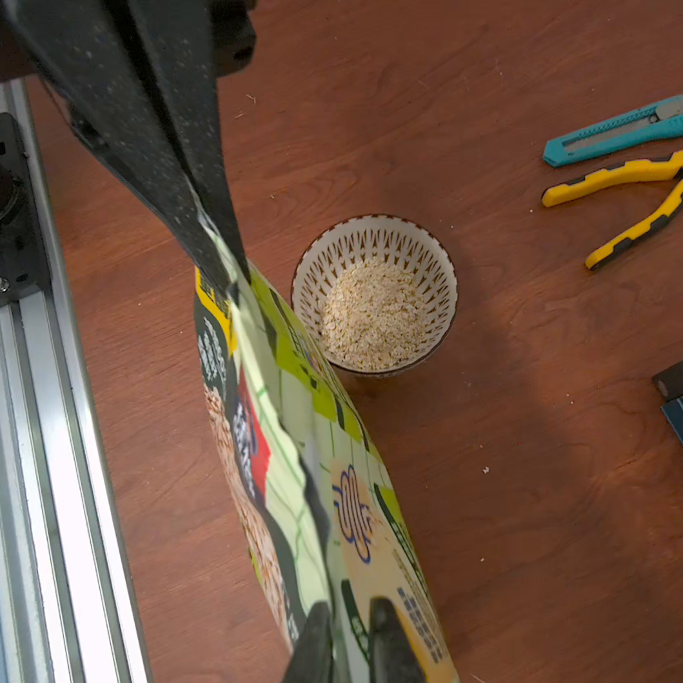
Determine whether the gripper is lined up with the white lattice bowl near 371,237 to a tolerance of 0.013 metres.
no
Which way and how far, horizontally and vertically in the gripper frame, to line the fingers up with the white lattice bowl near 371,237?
right: 0.009 metres, up: 0.031 metres
